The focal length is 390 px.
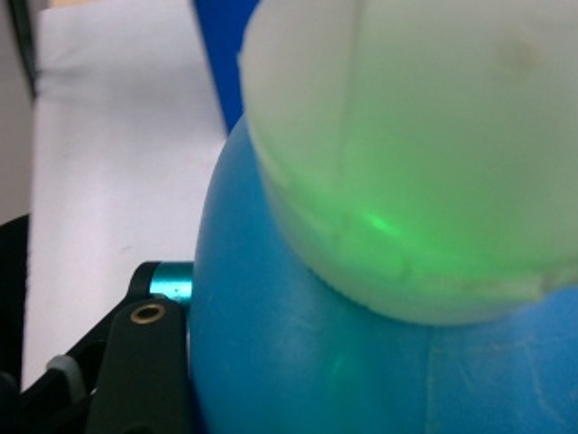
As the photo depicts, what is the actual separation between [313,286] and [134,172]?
0.843 ft

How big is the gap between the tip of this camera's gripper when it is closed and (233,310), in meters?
0.051

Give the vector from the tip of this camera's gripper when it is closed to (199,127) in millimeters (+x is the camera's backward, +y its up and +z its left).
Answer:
(-198, 76, 84)

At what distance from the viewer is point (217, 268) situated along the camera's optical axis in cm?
7.5

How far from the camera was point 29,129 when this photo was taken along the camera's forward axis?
1.167m

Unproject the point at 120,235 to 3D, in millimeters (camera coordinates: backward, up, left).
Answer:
(-267, -13, 112)

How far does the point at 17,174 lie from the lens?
1.094m

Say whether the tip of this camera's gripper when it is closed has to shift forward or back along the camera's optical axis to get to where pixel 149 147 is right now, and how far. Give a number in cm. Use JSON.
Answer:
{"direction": "forward", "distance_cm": 19.0}

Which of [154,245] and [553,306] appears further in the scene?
[154,245]

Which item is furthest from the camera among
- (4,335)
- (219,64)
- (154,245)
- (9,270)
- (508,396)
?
(9,270)

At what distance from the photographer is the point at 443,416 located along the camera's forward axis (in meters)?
0.055

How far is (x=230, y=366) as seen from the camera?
2.55 inches

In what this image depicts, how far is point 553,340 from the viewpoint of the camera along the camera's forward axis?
6.2 centimetres

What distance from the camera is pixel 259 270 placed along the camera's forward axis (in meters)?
0.069

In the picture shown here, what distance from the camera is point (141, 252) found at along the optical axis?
260 millimetres

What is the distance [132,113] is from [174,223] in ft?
0.360

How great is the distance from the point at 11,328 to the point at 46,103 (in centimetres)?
18.3

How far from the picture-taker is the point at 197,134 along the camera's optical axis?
0.306 metres

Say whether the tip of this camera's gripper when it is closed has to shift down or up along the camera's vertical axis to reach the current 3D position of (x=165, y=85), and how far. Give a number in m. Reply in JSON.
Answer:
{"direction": "up", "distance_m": 0.115}

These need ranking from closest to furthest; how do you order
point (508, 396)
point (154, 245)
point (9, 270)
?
1. point (508, 396)
2. point (154, 245)
3. point (9, 270)

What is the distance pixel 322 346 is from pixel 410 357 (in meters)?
0.014

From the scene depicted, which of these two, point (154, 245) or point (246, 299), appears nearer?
point (246, 299)

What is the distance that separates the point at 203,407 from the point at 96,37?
390 mm

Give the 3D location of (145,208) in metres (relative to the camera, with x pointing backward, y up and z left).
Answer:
(-0.276, 0.006, 0.099)

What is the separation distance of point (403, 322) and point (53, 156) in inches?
12.31

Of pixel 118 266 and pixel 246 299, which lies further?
pixel 118 266

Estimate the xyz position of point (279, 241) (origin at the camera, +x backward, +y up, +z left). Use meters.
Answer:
(-0.071, -0.004, 0.002)
